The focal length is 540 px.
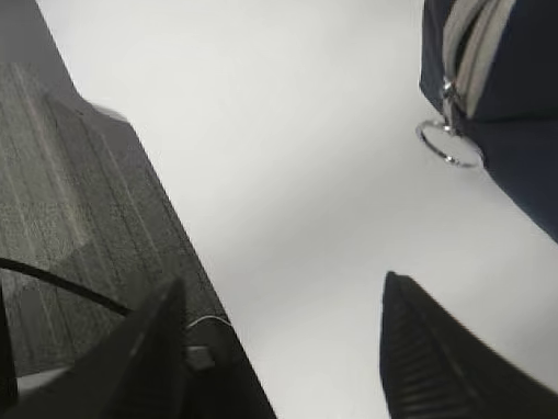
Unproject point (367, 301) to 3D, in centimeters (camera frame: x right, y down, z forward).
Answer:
(4.5, 4.7, 27.5)

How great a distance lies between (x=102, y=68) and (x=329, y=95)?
0.18 meters

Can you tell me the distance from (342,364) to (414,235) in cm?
7.6

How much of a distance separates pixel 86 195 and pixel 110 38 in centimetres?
95.4

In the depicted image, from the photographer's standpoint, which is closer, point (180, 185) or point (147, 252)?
point (180, 185)

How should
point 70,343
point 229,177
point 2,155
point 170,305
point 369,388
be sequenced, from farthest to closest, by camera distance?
point 2,155, point 70,343, point 229,177, point 369,388, point 170,305

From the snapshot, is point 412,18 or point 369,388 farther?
point 412,18

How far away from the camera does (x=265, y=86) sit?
351 millimetres

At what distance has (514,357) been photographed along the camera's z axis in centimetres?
24.4

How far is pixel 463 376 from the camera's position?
0.08 metres

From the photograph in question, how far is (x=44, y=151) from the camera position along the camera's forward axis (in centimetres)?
141.5

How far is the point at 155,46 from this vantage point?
399 mm

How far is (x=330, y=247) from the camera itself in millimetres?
293

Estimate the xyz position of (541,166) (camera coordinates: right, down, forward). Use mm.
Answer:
(97, -16, 199)

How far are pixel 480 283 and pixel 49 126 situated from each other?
140.5 centimetres

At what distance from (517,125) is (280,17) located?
226 millimetres

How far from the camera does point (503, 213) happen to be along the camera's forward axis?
0.886 feet

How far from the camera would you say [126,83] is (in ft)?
1.29

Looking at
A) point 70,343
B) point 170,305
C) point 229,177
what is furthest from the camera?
point 70,343

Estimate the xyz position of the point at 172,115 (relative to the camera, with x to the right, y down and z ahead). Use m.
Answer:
(-0.072, -0.064, 0.367)

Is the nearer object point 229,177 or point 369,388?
point 369,388

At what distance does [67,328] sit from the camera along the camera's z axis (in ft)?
3.87

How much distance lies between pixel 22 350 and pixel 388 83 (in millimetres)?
1142
